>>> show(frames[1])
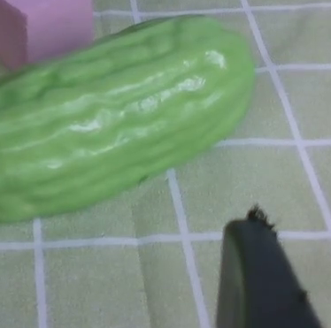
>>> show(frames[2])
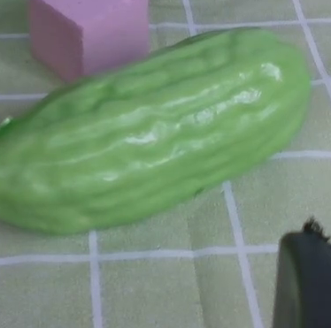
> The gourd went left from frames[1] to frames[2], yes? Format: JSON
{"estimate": "no"}
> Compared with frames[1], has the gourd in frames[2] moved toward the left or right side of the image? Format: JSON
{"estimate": "right"}
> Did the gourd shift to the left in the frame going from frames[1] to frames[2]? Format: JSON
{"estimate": "no"}
